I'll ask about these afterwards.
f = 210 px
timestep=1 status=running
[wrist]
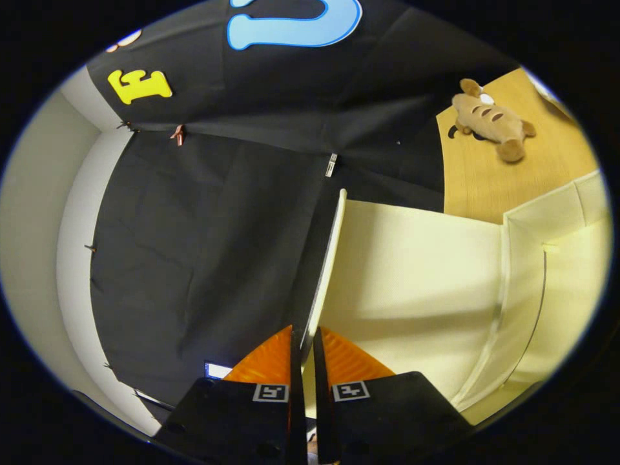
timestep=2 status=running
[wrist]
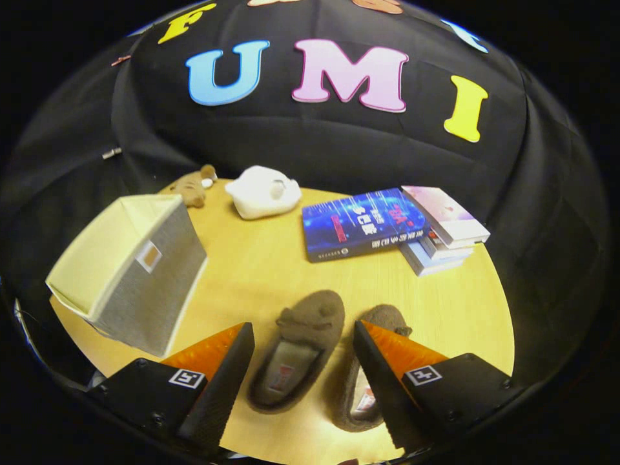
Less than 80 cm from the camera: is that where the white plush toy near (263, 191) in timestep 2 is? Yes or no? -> Yes.
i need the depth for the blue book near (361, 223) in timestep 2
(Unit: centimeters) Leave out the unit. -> 44.0
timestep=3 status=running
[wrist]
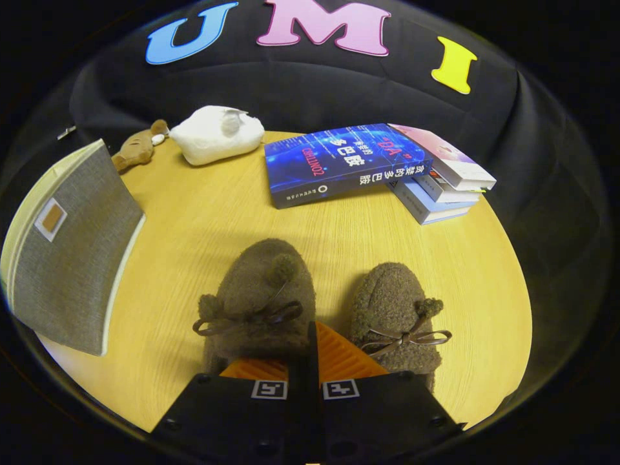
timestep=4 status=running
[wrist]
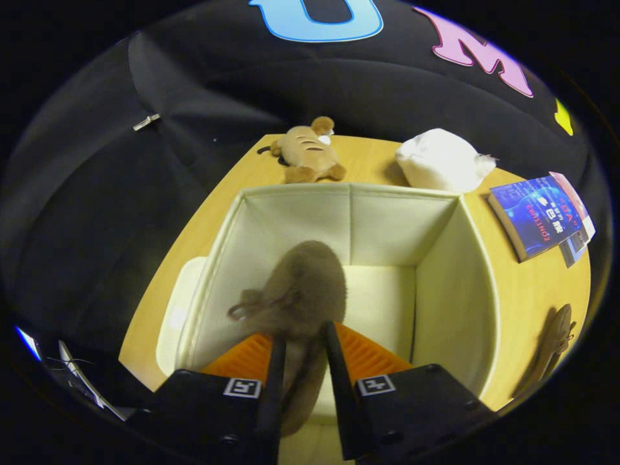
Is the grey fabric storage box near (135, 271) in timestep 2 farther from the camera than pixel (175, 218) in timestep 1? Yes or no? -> No.
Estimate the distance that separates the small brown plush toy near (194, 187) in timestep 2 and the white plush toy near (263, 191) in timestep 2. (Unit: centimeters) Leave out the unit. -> 28.6
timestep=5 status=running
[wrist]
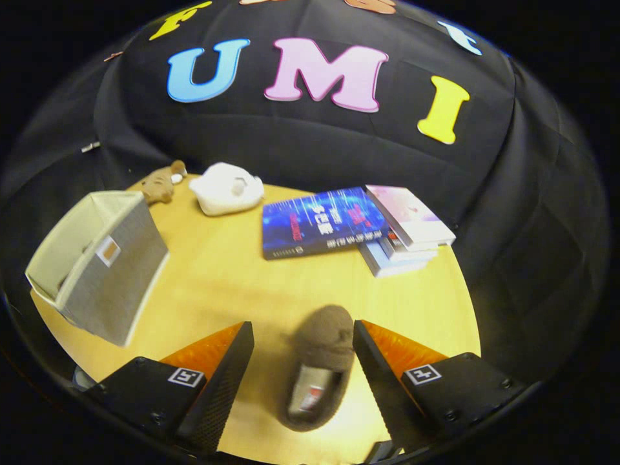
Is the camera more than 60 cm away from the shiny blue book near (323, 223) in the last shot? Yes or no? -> No.
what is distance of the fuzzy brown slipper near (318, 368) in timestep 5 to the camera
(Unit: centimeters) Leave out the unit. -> 20.6
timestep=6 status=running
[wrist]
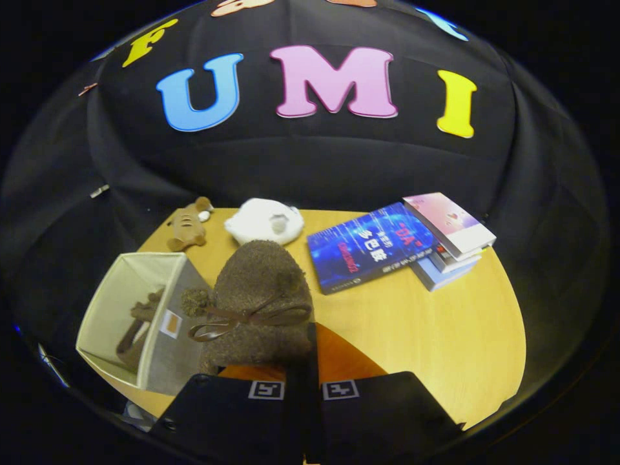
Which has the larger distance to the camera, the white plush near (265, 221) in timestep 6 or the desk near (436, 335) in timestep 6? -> white plush
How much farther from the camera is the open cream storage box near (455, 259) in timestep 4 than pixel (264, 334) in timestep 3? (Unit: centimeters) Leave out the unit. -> 4.4
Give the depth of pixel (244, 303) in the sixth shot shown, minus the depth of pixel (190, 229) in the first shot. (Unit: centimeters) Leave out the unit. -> -65.3
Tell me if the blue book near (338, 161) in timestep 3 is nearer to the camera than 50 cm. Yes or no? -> Yes.
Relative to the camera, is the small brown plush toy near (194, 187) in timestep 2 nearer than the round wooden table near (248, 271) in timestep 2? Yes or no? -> No.
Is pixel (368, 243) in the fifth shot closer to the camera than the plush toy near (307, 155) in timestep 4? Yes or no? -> No.
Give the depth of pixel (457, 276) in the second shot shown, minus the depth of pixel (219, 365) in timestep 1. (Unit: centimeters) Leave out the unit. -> -21.7
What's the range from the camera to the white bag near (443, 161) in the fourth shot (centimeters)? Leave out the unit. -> 26.5
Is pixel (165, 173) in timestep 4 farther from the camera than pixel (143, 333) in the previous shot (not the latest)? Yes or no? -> Yes.
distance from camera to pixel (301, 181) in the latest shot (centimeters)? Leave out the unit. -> 70.7
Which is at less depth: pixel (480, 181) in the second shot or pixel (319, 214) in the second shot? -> pixel (319, 214) in the second shot
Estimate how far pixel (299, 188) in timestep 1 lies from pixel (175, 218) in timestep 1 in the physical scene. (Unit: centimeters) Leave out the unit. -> 54.8
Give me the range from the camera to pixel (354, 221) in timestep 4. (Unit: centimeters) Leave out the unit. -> 19.5
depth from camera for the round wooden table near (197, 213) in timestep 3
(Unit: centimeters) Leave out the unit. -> 29.3
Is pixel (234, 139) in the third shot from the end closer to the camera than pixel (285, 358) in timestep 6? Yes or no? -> No.
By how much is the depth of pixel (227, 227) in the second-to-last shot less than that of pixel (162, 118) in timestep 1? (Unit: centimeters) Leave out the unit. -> 19.4
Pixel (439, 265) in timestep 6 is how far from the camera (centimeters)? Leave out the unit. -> 39.6
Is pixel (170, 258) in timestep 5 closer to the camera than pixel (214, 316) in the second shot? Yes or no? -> No.
